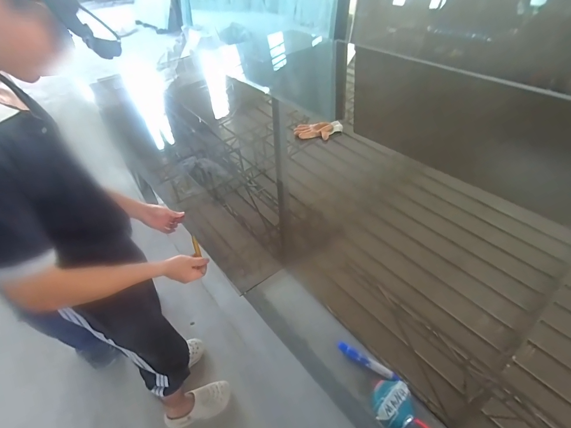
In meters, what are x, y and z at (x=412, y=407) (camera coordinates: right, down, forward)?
(0.237, 0.361, 0.558)

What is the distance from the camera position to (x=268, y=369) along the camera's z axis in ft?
4.603

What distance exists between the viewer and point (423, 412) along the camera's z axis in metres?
0.560

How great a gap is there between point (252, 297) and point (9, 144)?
60.9 cm

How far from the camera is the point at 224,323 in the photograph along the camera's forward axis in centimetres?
158.0

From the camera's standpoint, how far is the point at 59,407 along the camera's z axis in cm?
126.3

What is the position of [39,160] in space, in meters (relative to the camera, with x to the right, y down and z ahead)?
(-0.467, -0.101, 0.566)

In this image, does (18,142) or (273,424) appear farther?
(273,424)

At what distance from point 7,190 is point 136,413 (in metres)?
1.146

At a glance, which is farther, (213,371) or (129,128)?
(129,128)

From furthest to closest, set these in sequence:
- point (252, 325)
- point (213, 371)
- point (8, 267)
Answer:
point (252, 325)
point (213, 371)
point (8, 267)

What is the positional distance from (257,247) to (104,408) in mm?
1035

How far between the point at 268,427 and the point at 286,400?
128 millimetres

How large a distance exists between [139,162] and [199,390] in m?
1.922

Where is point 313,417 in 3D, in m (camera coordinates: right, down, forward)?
(0.119, 0.859, 1.262)

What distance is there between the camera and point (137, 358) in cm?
87.4

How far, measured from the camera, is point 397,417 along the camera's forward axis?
0.542 meters

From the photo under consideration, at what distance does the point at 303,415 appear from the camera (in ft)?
4.161

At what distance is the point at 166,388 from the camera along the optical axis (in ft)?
3.202

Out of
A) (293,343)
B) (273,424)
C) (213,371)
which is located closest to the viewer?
(293,343)

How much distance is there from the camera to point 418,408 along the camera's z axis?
56.2cm

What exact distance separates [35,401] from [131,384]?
408 millimetres

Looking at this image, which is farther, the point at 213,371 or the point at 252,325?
the point at 252,325
